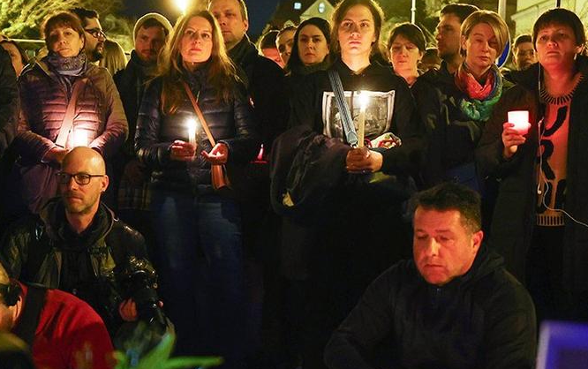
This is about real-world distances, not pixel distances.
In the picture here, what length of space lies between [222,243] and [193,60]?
3.41 ft

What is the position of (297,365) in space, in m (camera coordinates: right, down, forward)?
(0.02, 1.06, 5.17)

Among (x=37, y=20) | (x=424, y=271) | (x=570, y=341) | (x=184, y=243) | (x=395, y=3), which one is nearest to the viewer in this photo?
(x=570, y=341)

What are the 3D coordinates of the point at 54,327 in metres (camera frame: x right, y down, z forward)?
(-0.79, 0.47, 2.94)

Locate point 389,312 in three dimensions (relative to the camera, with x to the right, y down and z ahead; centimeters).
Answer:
(34, 45, 313)

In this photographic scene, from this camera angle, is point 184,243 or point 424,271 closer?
point 424,271

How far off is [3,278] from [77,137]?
262cm

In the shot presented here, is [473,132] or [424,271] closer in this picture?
[424,271]

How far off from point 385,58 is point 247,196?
3.62ft

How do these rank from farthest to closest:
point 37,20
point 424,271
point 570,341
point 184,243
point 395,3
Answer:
point 395,3 → point 37,20 → point 184,243 → point 424,271 → point 570,341

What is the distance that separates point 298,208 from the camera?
458 centimetres

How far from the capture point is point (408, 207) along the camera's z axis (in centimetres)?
462

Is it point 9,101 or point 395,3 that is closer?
point 9,101

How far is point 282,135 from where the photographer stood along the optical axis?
4.71 meters

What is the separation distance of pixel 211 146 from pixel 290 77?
0.72 metres

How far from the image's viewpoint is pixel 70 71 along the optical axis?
17.9 feet

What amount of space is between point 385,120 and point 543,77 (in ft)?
2.73

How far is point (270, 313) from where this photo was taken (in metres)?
5.48

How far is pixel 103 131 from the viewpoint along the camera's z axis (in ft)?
17.6

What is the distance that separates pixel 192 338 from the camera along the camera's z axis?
15.9ft

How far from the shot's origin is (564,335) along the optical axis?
0.93 m

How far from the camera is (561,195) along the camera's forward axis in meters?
4.40

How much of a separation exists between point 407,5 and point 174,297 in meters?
43.8
